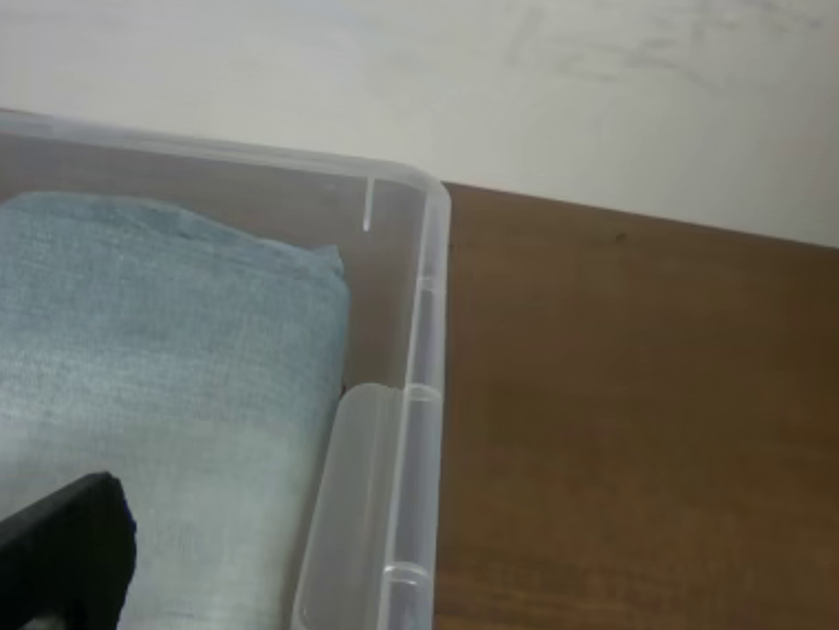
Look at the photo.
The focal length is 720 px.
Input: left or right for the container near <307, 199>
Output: left
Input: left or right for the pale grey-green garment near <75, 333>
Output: left
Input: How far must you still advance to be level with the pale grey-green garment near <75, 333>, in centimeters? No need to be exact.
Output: 10
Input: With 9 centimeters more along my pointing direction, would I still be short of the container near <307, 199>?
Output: yes
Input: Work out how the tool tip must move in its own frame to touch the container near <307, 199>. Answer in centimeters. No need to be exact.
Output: 7 to the left; 3 down; 21 forward
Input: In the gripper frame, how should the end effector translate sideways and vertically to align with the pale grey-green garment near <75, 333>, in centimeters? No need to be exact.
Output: 11 to the left; 4 down
